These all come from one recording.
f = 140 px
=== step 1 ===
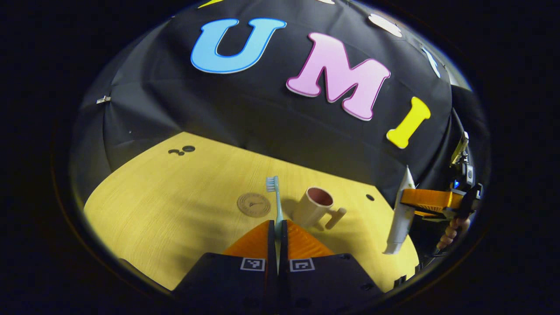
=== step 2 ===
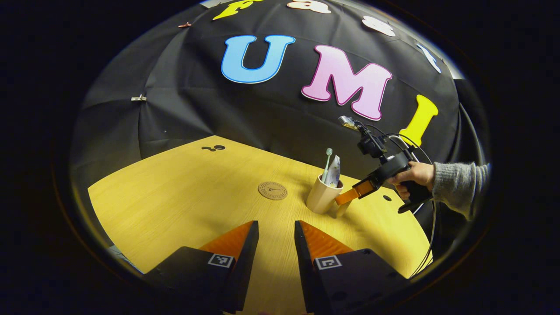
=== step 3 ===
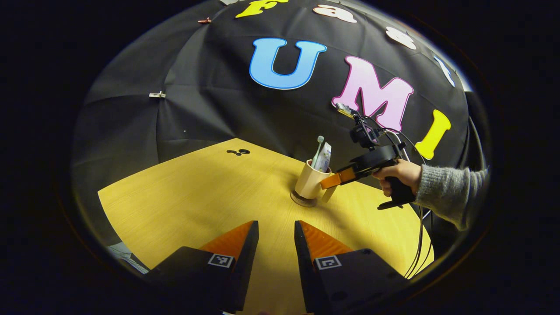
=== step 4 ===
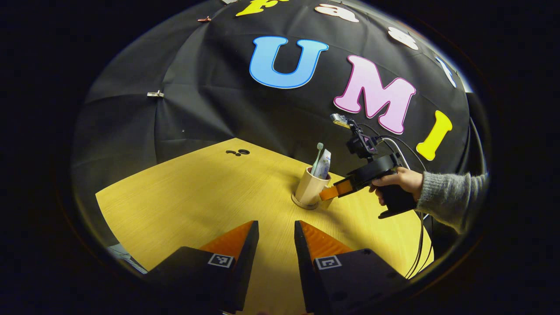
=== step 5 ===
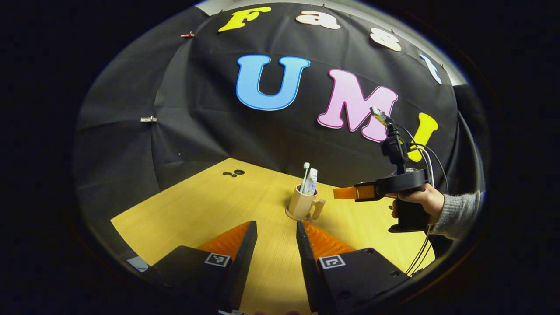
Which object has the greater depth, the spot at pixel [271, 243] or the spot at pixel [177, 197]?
The spot at pixel [177, 197].

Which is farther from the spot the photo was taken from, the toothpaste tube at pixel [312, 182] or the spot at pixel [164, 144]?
The spot at pixel [164, 144].

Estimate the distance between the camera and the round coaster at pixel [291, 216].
43.6 cm.

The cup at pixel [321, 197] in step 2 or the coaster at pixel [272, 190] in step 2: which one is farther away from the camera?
The coaster.

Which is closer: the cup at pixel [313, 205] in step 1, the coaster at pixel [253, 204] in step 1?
The cup.

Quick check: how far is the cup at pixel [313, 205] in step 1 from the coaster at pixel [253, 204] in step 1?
16.3 cm.

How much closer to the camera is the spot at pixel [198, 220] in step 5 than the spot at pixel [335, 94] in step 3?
16.5 cm.

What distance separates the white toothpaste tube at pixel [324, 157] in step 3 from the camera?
37.3 cm.

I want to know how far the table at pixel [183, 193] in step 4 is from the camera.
28.2 cm.

